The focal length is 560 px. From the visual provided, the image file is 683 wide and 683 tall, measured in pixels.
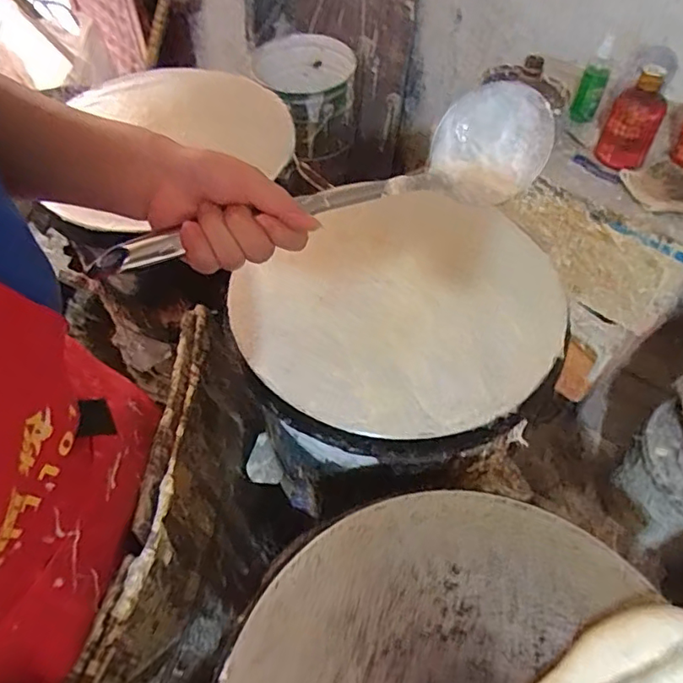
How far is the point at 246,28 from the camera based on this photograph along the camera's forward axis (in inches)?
69.19

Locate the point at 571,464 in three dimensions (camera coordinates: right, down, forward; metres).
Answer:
(0.586, 0.311, 1.440)

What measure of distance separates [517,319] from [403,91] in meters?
1.34

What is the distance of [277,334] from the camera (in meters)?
0.61

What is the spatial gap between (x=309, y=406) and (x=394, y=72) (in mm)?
1465

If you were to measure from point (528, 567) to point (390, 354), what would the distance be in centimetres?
23.4

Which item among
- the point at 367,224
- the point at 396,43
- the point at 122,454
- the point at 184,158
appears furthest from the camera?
the point at 396,43

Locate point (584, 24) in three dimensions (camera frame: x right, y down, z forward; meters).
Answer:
(0.552, -0.721, 1.229)

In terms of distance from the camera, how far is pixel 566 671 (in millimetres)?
421

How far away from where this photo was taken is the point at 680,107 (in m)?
0.92

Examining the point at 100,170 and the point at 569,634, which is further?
the point at 569,634

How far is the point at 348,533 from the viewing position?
0.49 metres

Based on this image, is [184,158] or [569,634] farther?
[569,634]

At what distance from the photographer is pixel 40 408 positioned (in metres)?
0.32

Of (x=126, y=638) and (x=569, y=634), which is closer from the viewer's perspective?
(x=569, y=634)

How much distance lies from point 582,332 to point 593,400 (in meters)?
0.77

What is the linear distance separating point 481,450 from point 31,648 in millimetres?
442

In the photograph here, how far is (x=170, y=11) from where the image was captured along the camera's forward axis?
71.20 inches

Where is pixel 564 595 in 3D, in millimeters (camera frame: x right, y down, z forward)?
(179, 203, 461)

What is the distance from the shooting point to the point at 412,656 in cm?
43.4

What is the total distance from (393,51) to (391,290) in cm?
130.5

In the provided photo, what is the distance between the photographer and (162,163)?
0.36 meters

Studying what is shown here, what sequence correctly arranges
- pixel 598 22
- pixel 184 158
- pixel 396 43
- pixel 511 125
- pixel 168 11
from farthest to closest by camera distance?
1. pixel 168 11
2. pixel 396 43
3. pixel 598 22
4. pixel 511 125
5. pixel 184 158
